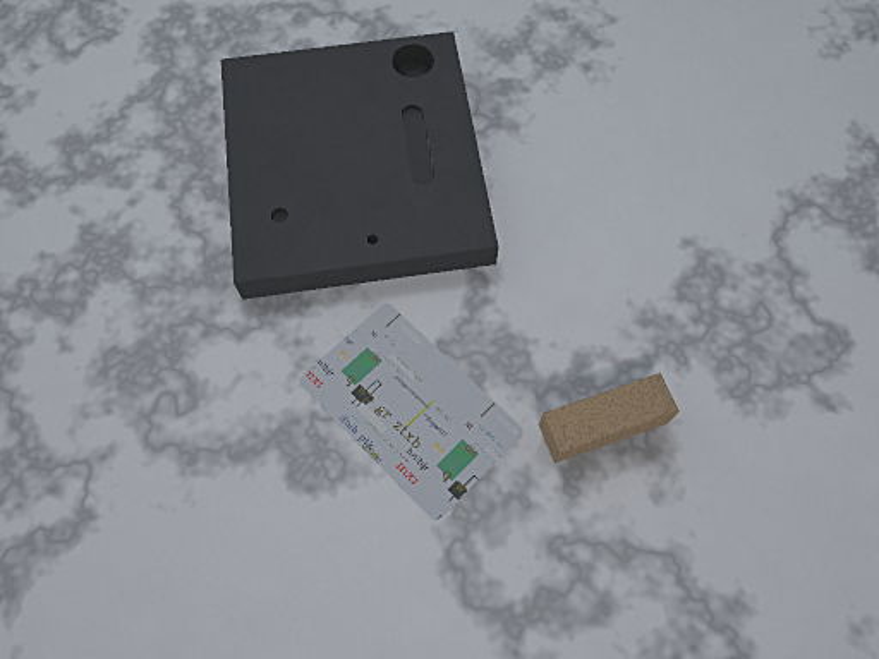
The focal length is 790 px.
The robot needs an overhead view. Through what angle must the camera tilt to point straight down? about 23 degrees
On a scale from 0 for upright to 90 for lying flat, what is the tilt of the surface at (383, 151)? about 90 degrees
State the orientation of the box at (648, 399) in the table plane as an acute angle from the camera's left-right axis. about 19 degrees
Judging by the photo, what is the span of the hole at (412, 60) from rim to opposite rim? about 2.1 cm
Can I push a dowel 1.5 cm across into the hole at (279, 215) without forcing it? no
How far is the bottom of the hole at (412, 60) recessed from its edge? about 1.3 cm
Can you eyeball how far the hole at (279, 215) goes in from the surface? about 0.4 cm
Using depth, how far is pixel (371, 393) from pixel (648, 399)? about 11.6 cm
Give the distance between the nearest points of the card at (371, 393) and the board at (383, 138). about 1.2 cm
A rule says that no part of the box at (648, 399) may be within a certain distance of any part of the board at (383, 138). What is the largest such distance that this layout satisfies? about 7.8 cm
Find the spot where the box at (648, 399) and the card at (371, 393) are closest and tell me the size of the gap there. about 0.7 cm
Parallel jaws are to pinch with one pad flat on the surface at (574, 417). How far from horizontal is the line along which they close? about 90 degrees
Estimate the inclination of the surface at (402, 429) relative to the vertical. about 90 degrees
